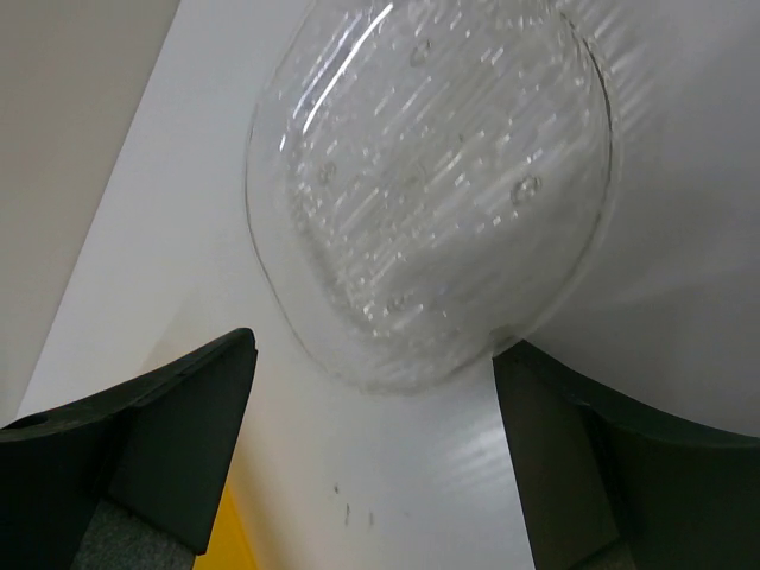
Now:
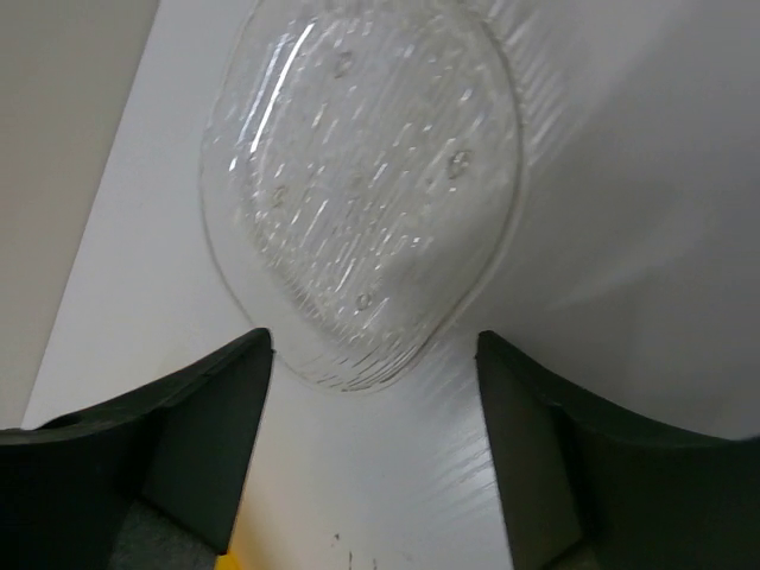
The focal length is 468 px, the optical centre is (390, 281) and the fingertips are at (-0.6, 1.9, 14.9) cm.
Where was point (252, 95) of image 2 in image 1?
[318, 63]
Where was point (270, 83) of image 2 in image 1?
[339, 55]
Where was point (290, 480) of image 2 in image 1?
[295, 436]
